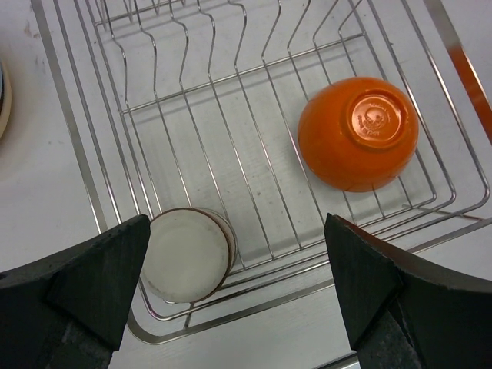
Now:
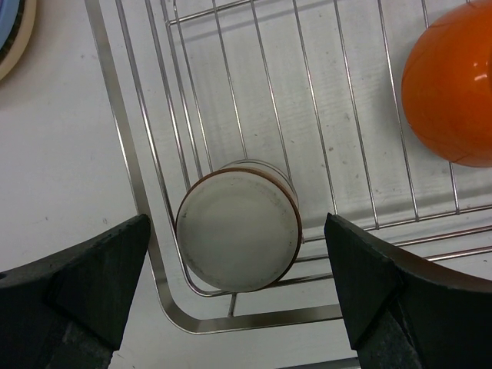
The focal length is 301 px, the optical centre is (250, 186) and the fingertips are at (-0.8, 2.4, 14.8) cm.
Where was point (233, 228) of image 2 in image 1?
[179, 251]
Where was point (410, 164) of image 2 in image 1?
[318, 198]
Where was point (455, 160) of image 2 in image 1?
[347, 189]
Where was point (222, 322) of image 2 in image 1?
[179, 332]
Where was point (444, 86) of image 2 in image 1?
[322, 139]
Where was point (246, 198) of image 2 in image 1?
[187, 228]
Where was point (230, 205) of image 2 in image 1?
[175, 234]
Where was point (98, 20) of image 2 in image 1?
[72, 116]
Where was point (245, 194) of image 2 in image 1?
[186, 225]
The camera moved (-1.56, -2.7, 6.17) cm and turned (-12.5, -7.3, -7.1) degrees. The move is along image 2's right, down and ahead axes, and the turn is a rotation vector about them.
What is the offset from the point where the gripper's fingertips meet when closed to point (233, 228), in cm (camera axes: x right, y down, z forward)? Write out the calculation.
Match in image 1: (179, 251)
Lens distortion: small
With the camera's turn undone = (179, 251) rotated by (12.5, 7.3, 7.1) degrees = (216, 177)
Disparity in y = 177 − 228 = -51 px
Pixels from centre = 177 − 186 = -9 px
Depth = (focal length × move down − pixels from centre × move ahead) ÷ disparity = (301 × (-2.7) − (-9) × 6.17) ÷ (-51) = (-812.7 − (-55.53)) ÷ (-51) = -757.17 ÷ (-51) = 14.8 cm
Right of the camera = (x − centre x) × depth ÷ focal length = (233 − 250) × 14.8 ÷ 301 = -0.8 cm
Down from the camera = (y − centre y) × depth ÷ focal length = (228 − 186) × 14.8 ÷ 301 = 2.1 cm
Offset = (right, down, depth) − fingertips = (-0.8, 2.1, 14.8) − (-0.8, 2.4, 14.8) = (0.0, -0.3, 0.0) cm
If I closed now, would that point be between the fingertips? yes
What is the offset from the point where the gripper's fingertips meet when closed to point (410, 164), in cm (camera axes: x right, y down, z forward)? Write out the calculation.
Match in image 1: (318, 198)
Lens distortion: small
With the camera's turn undone = (318, 198) rotated by (12.5, 7.3, 7.1) degrees = (363, 142)
Disparity in x = 363 − 410 = -47 px
Pixels from centre = 363 − 250 = 113 px
Depth = (focal length × move right − pixels from centre × move ahead) ÷ disparity = (301 × (-1.56) − 113 × 6.17) ÷ (-47) = (-469.56 − 697.21) ÷ (-47) = -1166.77 ÷ (-47) = 24.8 cm
Right of the camera ≈ 13.3 cm
Down from the camera ≈ -1.9 cm
Offset = (right, down, depth) − fingertips = (13.3, -1.9, 24.8) − (-0.8, 2.4, 14.8) = (14.1, -4.3, 10.0) cm
If I closed now, would that point be between the fingertips? no
